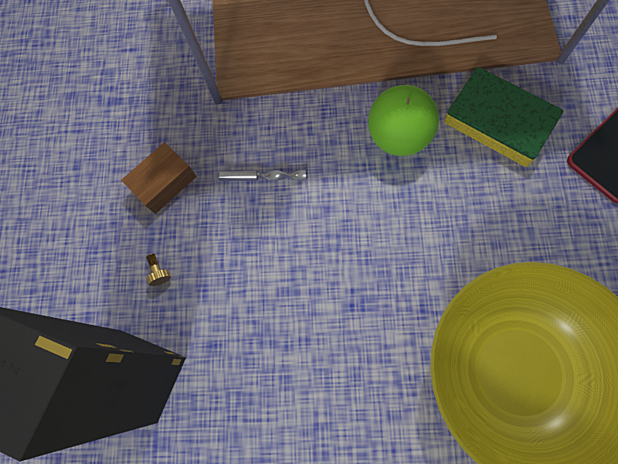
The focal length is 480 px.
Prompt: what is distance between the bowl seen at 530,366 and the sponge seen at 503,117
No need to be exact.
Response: ~261 millimeters.

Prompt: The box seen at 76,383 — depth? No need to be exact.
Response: ~300 millimeters.

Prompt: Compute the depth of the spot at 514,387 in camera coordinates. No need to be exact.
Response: ~464 millimeters.

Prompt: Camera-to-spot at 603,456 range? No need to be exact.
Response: ~410 millimeters.

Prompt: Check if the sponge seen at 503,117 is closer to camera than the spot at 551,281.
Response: No.

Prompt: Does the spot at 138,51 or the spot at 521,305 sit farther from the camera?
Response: The spot at 138,51.

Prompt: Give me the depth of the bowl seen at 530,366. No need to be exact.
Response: ~468 millimeters.

